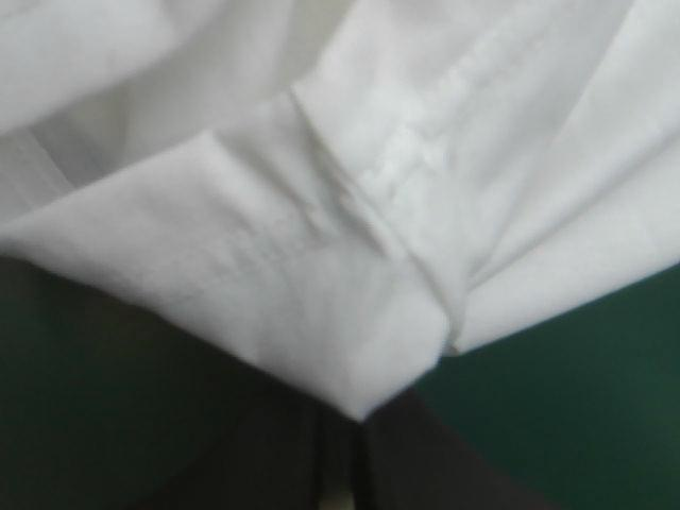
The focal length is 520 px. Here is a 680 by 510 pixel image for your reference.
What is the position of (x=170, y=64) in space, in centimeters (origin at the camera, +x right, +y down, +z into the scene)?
(-3.1, -3.1, 10.1)

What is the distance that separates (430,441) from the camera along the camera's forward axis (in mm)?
74

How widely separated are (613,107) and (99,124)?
0.110 metres

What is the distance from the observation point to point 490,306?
0.124 metres

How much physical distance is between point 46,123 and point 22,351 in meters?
0.050

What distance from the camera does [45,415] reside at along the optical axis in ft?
0.392

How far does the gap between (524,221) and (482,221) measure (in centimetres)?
1.1

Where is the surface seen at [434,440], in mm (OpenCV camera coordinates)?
(14, 30, 74)

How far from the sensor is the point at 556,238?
126 millimetres

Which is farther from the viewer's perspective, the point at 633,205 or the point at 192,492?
the point at 633,205

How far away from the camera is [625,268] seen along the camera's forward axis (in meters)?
0.127

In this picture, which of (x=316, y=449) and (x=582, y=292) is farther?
(x=582, y=292)

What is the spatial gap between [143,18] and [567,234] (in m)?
0.103

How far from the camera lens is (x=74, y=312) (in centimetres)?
11.1

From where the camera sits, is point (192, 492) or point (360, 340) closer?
point (192, 492)

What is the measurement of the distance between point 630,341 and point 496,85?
7.2 centimetres

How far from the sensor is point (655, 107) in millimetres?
118

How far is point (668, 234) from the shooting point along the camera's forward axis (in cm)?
12.7

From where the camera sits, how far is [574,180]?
12.2 centimetres

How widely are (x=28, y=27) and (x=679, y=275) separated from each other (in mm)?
150

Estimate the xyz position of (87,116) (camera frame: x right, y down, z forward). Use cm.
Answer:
(-4.8, -2.2, 10.3)
